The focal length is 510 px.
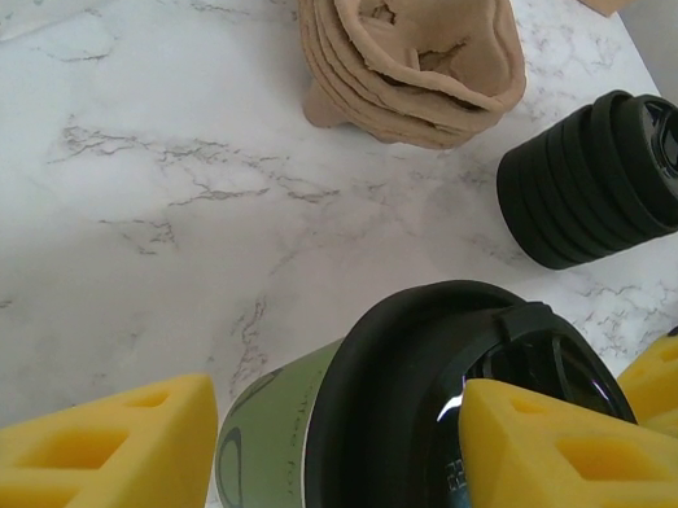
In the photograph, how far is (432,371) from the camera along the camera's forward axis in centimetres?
9.7

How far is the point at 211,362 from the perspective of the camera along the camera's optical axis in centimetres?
19.9

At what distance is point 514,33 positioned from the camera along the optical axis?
244 millimetres

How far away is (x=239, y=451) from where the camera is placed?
138 mm

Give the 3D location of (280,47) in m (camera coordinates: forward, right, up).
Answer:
(0.264, -0.031, 0.109)

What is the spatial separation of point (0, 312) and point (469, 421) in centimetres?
15.6

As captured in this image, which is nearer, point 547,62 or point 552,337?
point 552,337

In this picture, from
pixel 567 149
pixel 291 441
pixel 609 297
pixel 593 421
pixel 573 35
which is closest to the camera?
pixel 593 421

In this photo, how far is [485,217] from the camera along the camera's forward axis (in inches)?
12.34

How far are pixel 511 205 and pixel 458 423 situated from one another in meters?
0.24

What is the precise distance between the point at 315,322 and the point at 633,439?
0.549 ft

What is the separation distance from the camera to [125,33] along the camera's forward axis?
0.718ft

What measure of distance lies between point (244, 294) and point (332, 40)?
0.357ft

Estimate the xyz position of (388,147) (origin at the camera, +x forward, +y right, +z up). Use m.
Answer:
(0.286, 0.028, 0.060)

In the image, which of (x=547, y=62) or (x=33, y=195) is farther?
(x=547, y=62)

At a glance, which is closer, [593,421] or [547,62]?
[593,421]

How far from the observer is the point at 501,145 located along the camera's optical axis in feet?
1.13

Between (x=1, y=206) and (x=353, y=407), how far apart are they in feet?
0.49

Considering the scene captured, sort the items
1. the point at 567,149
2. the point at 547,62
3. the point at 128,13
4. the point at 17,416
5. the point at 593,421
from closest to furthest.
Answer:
the point at 593,421
the point at 17,416
the point at 128,13
the point at 567,149
the point at 547,62

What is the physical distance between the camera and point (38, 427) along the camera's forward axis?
2.79 inches

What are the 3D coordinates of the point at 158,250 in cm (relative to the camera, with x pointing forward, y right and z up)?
(20.1, -7.1, 0.1)

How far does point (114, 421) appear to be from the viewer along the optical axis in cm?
7.3

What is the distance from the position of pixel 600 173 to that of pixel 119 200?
240mm
